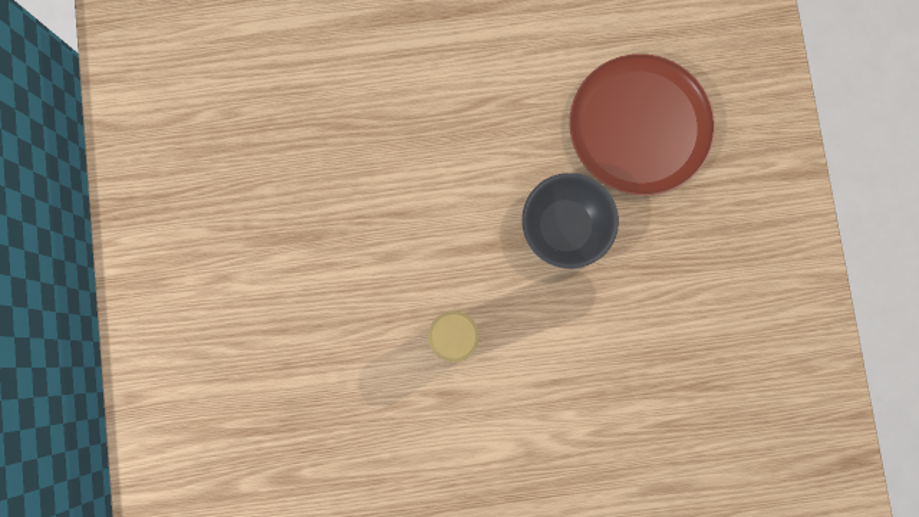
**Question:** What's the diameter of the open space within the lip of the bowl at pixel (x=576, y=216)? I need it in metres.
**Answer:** 0.11 m.

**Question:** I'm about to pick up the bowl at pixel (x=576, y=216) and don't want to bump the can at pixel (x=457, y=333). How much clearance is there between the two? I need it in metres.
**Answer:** 0.11 m.

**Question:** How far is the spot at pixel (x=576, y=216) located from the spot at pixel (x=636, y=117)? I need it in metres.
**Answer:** 0.14 m.

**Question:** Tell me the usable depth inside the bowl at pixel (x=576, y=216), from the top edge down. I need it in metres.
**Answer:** 0.04 m.

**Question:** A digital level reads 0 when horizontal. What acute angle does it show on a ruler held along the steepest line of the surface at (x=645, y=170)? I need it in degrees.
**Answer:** 0°.

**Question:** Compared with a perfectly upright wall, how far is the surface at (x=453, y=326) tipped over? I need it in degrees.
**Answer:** 90°.

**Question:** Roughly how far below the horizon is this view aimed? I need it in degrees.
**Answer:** 83°.

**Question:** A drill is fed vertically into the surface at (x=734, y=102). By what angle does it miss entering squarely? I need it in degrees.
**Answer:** 0°.

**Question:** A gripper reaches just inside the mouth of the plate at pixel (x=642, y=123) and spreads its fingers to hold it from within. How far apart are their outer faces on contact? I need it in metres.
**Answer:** 0.17 m.

